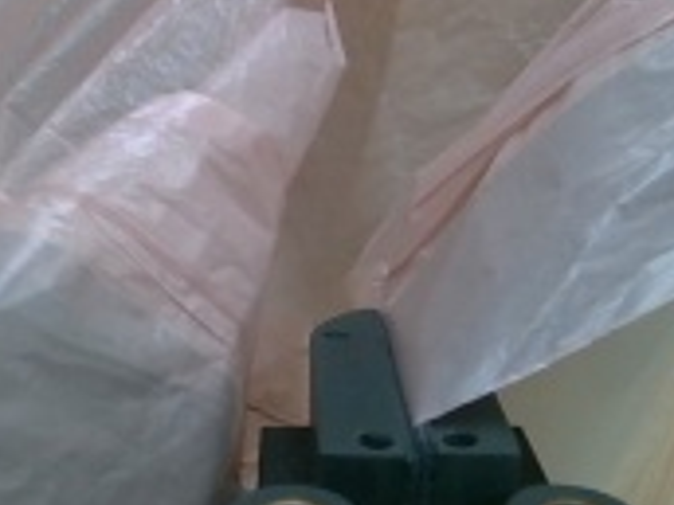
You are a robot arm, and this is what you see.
Operator: Next: point (x=664, y=432) or point (x=530, y=362), which is closer to the camera?
Robot: Point (x=530, y=362)
Operator: Camera distance of point (x=440, y=409)?
Robot: 9.3 centimetres
Operator: Of point (x=648, y=487) and point (x=350, y=362), which lies nearer to the camera?
Robot: Point (x=350, y=362)
Operator: How far from the camera would you say point (x=636, y=178) is?
Robot: 9.4 centimetres
